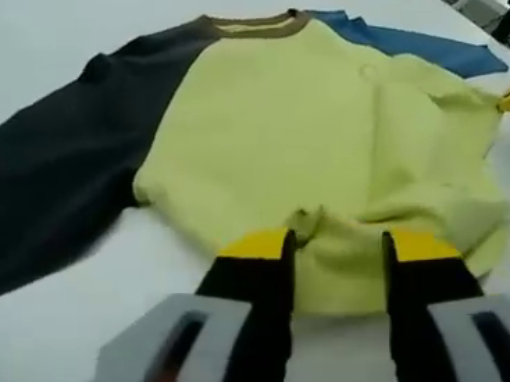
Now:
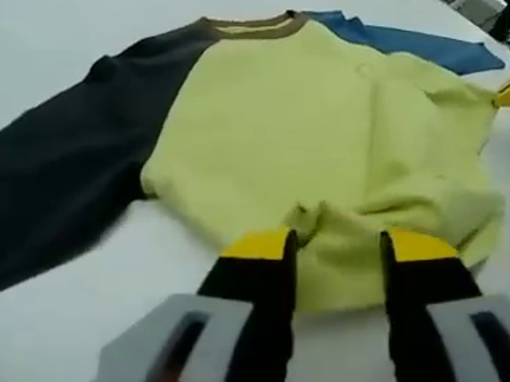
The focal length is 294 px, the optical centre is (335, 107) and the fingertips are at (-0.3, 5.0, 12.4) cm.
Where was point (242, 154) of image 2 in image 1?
[240, 159]
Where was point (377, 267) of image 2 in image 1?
[379, 272]
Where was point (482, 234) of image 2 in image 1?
[488, 242]
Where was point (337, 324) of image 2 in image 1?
[337, 330]
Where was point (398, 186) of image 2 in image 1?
[402, 195]
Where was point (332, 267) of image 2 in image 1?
[333, 272]
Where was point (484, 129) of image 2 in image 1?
[489, 134]
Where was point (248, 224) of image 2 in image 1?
[246, 226]
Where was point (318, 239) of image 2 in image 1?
[318, 242]
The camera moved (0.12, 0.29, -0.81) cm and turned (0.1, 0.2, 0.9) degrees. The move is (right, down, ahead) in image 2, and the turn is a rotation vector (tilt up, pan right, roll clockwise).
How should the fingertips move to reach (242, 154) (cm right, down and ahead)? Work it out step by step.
Same point in image 1: (240, 159)
Lens distortion: small
Without the rotation = (240, 159) rotated by (-0.1, -0.2, -0.9) degrees = (240, 161)
Parallax in y = 161 − 154 = 7 px, too small to triangulate
Depth ≈ 18.5 cm
Right of the camera ≈ -6.1 cm
Down from the camera ≈ 3.2 cm
Offset = (right, down, depth) − fingertips = (-6.1, 3.2, 18.5) − (-0.3, 5.0, 12.4) = (-5.8, -1.8, 6.1) cm
Between the fingers? no
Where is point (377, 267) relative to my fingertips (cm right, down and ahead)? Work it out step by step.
Same point in image 1: (379, 272)
Lens distortion: too large to triangulate
Depth ≈ 13.4 cm
Right of the camera ≈ 2.1 cm
Down from the camera ≈ 8.3 cm
Offset = (right, down, depth) − fingertips = (2.1, 8.3, 13.4) − (-0.3, 5.0, 12.4) = (2.4, 3.3, 1.0) cm
Between the fingers? no
